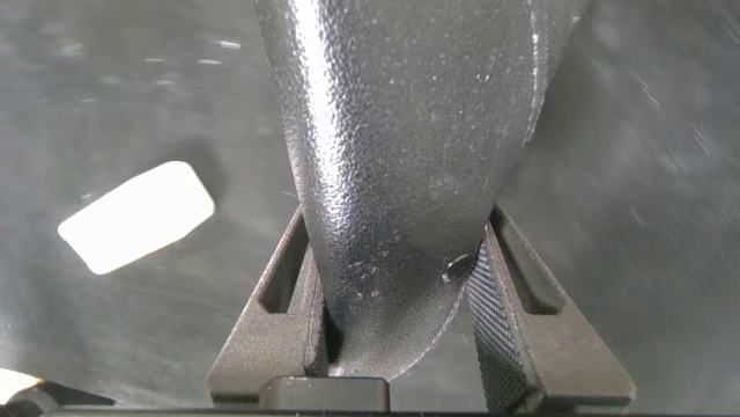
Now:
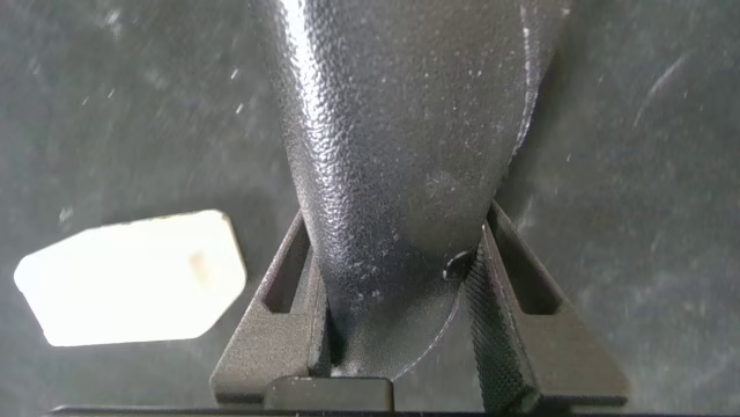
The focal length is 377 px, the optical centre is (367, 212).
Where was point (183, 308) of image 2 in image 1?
[164, 219]
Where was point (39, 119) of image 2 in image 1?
[56, 136]
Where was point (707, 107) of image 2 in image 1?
out of view
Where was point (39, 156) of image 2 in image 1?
[64, 162]
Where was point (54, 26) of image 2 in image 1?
[46, 67]
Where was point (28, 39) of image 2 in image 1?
[34, 83]
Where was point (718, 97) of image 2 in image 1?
out of view
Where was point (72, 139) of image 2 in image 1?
[79, 142]
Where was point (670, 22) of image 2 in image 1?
out of view
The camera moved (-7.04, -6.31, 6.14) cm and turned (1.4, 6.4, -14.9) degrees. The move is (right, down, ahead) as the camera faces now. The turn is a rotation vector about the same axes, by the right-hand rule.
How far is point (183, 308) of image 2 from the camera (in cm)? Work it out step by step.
Same point in image 1: (164, 219)
Lens distortion: small
With the camera's turn undone = (164, 219) rotated by (-1.4, -6.4, 14.9) degrees = (111, 167)
Parallax in y = 167 - 308 = -141 px
Pixels from centre = 167 - 212 = -45 px
Depth = (focal length * move down - pixels from centre * move ahead) / parallax = (377 * (-6.31) - (-45) * 6.14) / (-141) = (-2378.87 - (-276.3)) / (-141) = -2102.57 / (-141) = 14.9 cm
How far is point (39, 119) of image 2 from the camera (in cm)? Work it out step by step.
Same point in image 1: (56, 136)
Lens distortion: small
With the camera's turn undone = (56, 136) rotated by (-1.4, -6.4, 14.9) degrees = (14, 48)
Parallax in y = 48 - 119 = -71 px
Pixels from centre = 48 - 212 = -164 px
Depth = (focal length * move down - pixels from centre * move ahead) / parallax = (377 * (-6.31) - (-164) * 6.14) / (-71) = (-2378.87 - (-1006.96)) / (-71) = -1371.91 / (-71) = 19.3 cm
